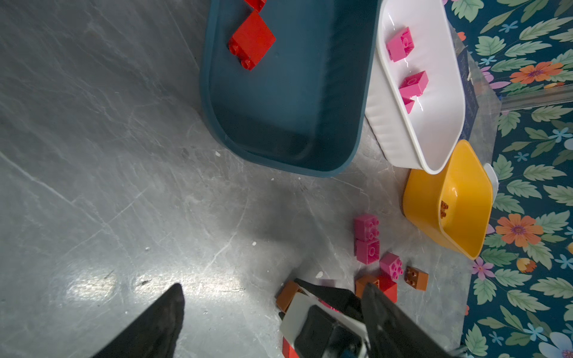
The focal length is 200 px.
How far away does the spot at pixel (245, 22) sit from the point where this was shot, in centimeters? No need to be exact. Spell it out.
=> Nineteen centimetres
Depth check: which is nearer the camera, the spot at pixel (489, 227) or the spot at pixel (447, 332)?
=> The spot at pixel (447, 332)
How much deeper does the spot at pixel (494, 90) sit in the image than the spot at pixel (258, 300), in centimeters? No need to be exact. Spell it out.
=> Thirty-nine centimetres
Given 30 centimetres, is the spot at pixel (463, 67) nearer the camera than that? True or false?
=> False
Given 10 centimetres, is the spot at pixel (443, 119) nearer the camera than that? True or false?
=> False
